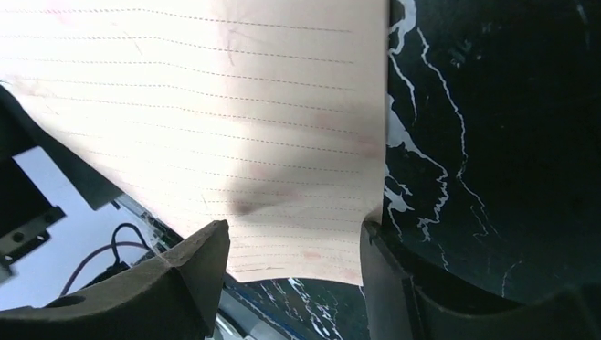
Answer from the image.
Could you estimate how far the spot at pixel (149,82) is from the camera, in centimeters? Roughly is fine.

16 cm

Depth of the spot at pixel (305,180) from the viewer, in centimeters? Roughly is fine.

14 cm

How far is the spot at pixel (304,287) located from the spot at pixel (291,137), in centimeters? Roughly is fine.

17 cm

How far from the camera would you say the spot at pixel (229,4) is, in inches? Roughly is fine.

4 in

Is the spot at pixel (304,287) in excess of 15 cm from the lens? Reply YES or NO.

YES

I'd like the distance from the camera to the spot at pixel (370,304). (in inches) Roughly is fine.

5 in

